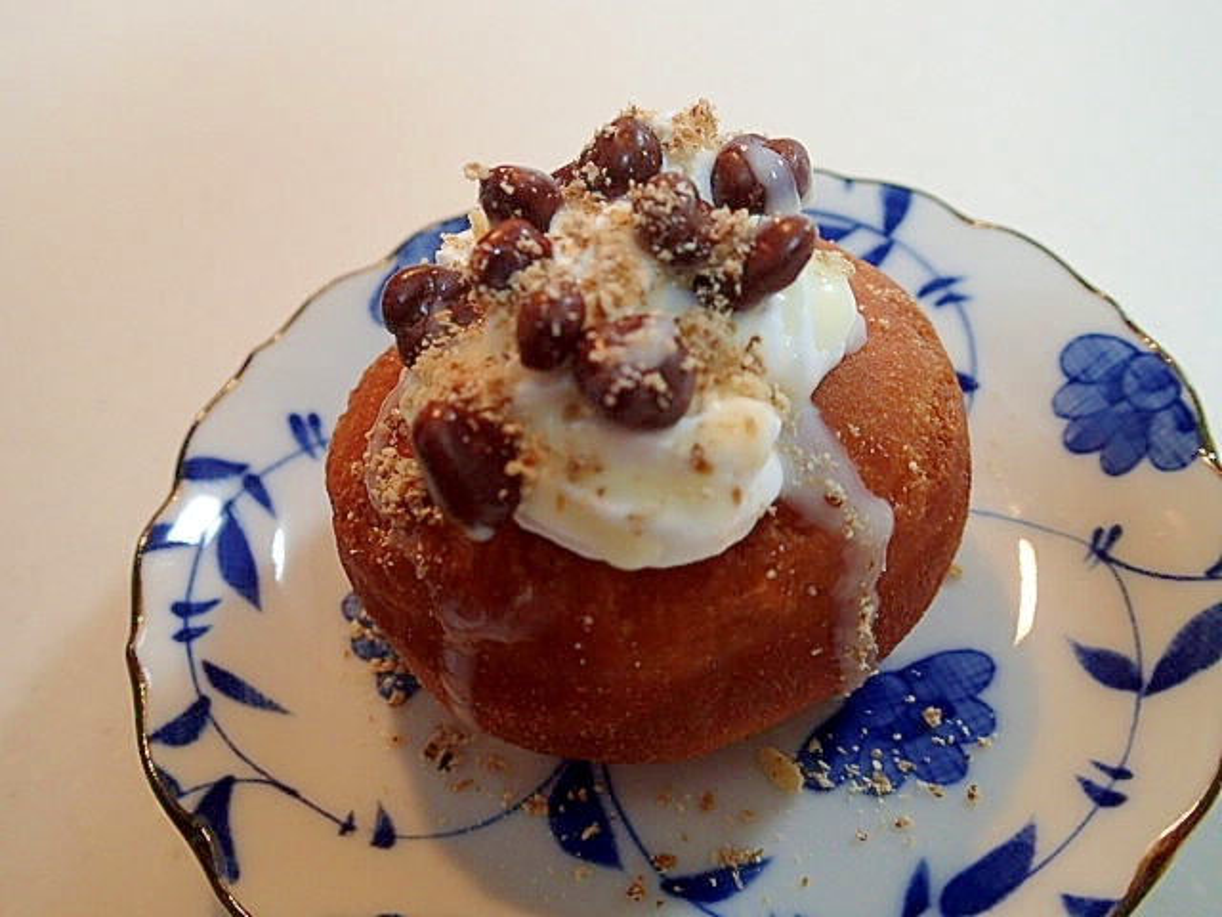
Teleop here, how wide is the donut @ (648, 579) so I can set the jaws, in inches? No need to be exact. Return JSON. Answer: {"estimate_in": 3}
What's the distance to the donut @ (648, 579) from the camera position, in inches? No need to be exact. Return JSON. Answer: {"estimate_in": 9}
